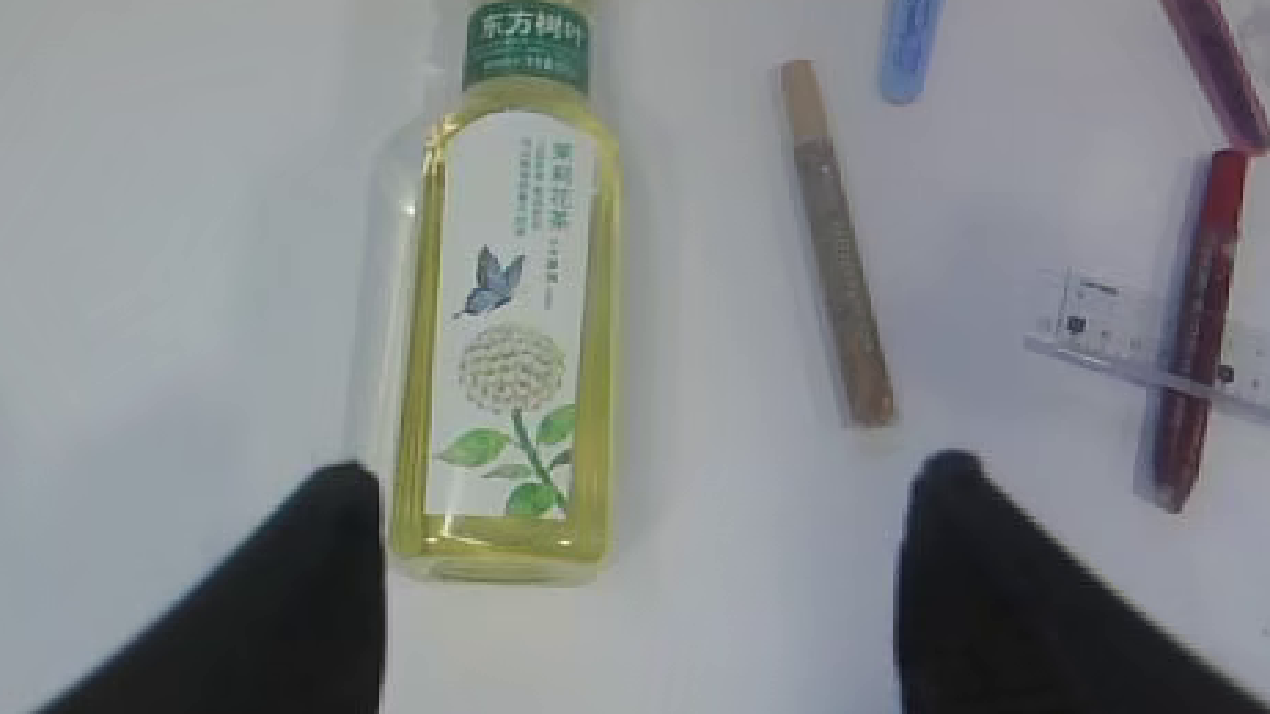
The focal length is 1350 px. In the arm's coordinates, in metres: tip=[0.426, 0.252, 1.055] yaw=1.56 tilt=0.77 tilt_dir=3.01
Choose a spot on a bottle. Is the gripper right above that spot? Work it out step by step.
Bottle: at (512, 361)
Spot straight below the gripper: (506, 697)
Error right in the picture ≈ -0.005 m
Error up in the picture ≈ 0.082 m
Picture right, in the arm's axes = (cos(yaw), sin(yaw)) = (cos(1.56), sin(1.56)) = (0.011, 1.000)
Picture up, in the arm's axes = (-sin(yaw), cos(yaw)) = (-1.000, 0.011)
Move = error right * picture right + error up * picture up = -0.005 * (0.011, 1.000) + 0.082 * (-1.000, 0.011) = (-0.082, -0.004) m
Goal = tip + move = (0.426, 0.252) + (-0.082, -0.004) = (0.344, 0.248) m
Distance to move = sqrt((-0.082)^2 + (-0.004)^2) = 0.082 m
Lined up (within 0.02 m)? 0.082 >= 0.02, so no
